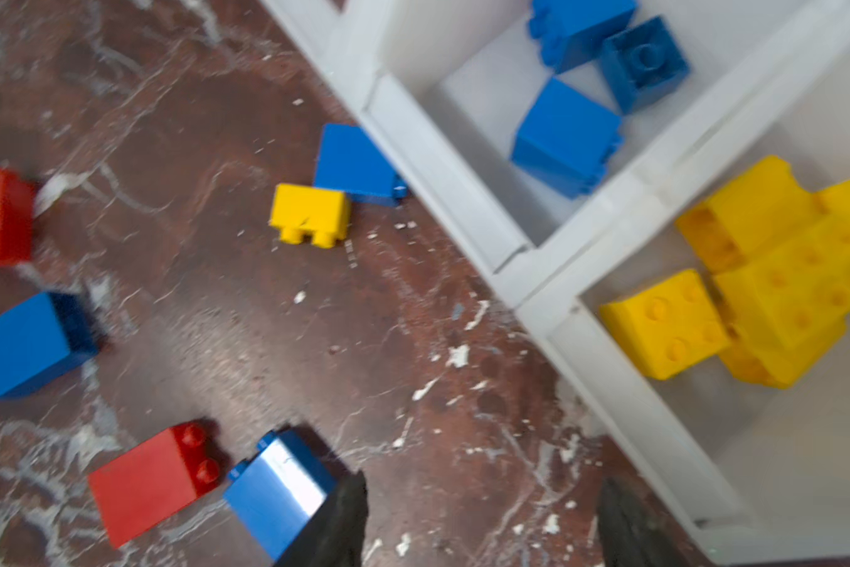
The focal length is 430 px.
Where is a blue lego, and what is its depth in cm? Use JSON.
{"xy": [586, 5], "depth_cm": 20.0}
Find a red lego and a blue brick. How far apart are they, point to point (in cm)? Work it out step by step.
Red lego: at (150, 481), depth ≈ 18.1 cm
Blue brick: at (280, 486), depth ≈ 18.1 cm
Gap in the image plane ≈ 5.6 cm
Depth gap = 18.1 - 18.1 = 0.0 cm
Straight-line distance = √(gap in the image plane² + depth gap²) = √(5.6² + 0.0²) = 5.6 cm
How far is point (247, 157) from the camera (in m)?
0.22
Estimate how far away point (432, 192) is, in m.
0.18
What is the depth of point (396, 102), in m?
0.18
